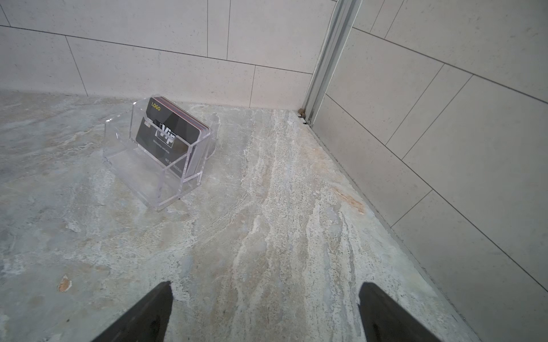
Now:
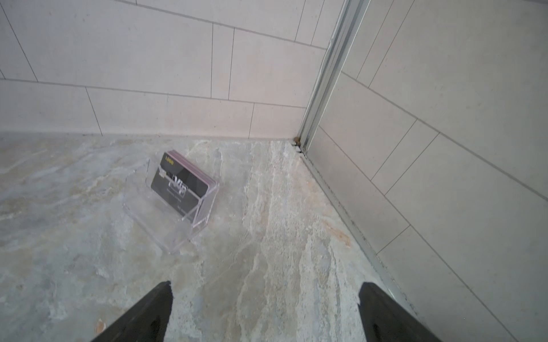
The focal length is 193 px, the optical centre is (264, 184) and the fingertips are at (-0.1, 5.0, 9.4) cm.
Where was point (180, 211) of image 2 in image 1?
[168, 163]
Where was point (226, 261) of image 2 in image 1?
[221, 221]
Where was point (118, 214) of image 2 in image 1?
[98, 168]
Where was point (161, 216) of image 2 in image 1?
[148, 172]
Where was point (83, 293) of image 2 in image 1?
[48, 247]
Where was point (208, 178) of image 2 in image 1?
[200, 124]
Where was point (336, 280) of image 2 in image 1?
[349, 246]
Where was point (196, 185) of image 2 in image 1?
[186, 131]
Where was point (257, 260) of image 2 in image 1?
[258, 222]
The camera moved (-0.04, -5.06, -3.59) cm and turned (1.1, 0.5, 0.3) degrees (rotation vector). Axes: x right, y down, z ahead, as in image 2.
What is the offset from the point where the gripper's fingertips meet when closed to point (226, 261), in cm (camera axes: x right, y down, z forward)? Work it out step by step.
Match in image 1: (221, 221)
Lens distortion: small, but non-square pixels can throw off triangulation
Depth ~ 25.3 cm
Right of the camera ~ -5.0 cm
Down from the camera ~ 9.4 cm
From the fingertips = (right, down, depth) - fingertips = (-5.0, 9.4, 25.3) - (-0.1, 5.0, 9.4) = (-4.9, 4.4, 15.9) cm
Would the fingertips close on that exact spot? no
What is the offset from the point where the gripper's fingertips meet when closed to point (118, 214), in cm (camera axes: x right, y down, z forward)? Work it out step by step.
Match in image 1: (98, 168)
Lens distortion: small, but non-square pixels can throw off triangulation
Depth ~ 26.5 cm
Right of the camera ~ -20.0 cm
Down from the camera ~ 3.7 cm
From the fingertips = (right, down, depth) - fingertips = (-20.0, 3.7, 26.5) - (-0.1, 5.0, 9.4) = (-19.9, -1.3, 17.1) cm
Would the fingertips close on that exact spot? no
